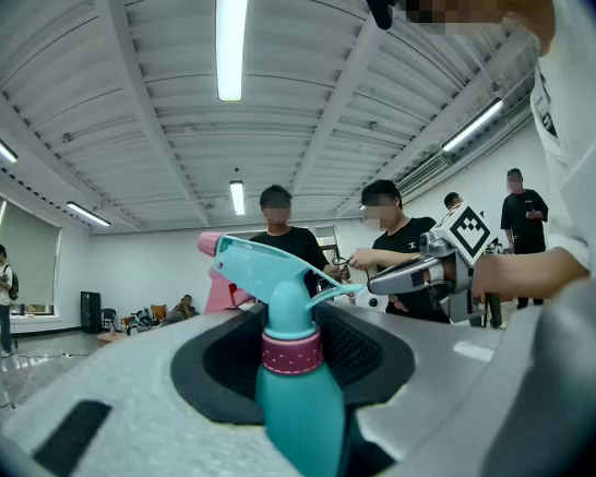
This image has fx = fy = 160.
The picture puts the spot at pixel <191, 205> at a depth of 2.7 m.
Of the spot at pixel <418, 169> and the spot at pixel <298, 147>, the one nearer the lens is the spot at pixel <298, 147>.
The spot at pixel <190, 254> sits 3.8 m from the camera.
Between the spot at pixel <213, 119> and the spot at pixel <422, 190>, the nearer to the camera turns out to be the spot at pixel <213, 119>.
Looking through the camera, the spot at pixel <168, 134> is about 1.4 m away.
